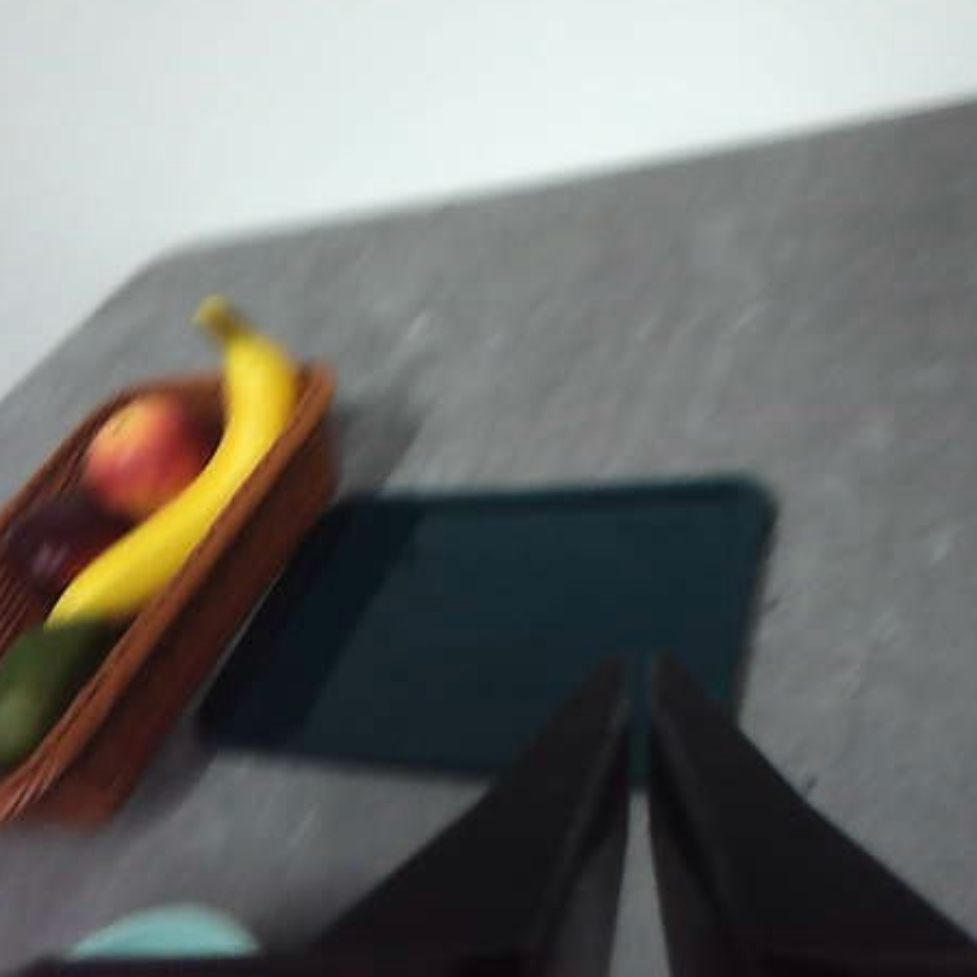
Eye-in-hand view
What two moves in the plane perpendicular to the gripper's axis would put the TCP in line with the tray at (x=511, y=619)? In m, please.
Move 0.057 metres left and 0.166 metres down.

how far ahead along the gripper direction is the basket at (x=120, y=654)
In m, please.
0.272 metres more.

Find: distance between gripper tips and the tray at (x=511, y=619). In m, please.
Around 0.341 metres, I'd say.

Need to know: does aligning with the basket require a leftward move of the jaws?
Yes

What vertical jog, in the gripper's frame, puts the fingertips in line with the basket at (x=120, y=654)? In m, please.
It's 0.170 metres down in the gripper's frame.

